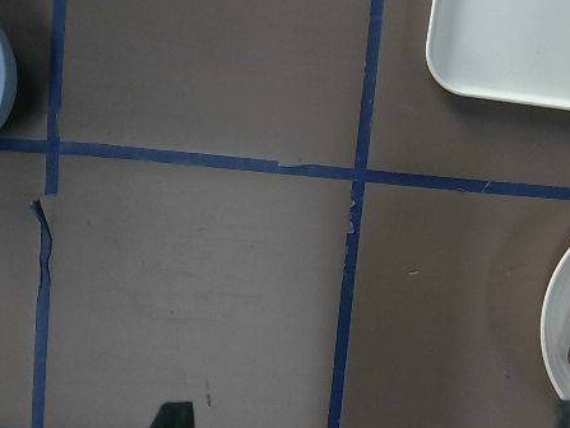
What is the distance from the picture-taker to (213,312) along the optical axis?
18.90 inches

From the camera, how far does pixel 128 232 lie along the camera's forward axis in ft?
1.57

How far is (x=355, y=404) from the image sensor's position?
1.576 feet

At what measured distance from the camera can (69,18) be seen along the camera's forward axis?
0.46m

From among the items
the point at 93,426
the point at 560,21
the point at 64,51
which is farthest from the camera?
the point at 93,426

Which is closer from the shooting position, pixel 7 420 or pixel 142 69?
pixel 142 69

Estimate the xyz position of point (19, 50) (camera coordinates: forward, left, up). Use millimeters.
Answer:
(467, 204, 126)

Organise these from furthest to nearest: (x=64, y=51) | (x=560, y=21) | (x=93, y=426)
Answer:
1. (x=93, y=426)
2. (x=64, y=51)
3. (x=560, y=21)

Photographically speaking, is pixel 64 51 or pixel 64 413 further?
pixel 64 413

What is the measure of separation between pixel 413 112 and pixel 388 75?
0.04 metres

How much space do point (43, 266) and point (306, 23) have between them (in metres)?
0.28

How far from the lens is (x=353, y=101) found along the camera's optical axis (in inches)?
17.90

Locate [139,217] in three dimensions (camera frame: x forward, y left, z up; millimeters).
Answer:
(476, 114, -2)

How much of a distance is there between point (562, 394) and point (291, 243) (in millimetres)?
239

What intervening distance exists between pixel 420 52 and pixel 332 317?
0.22 m

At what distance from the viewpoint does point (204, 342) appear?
48.3cm

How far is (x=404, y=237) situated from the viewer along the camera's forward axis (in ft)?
1.52

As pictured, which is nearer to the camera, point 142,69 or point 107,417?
point 142,69

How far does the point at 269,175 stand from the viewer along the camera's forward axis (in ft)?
1.53

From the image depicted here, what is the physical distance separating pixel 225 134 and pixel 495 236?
227 millimetres

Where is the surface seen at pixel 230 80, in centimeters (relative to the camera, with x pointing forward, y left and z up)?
(45.9, 4.2, 10.3)

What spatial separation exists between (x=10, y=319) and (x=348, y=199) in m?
0.29

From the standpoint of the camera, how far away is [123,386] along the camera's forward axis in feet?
1.61
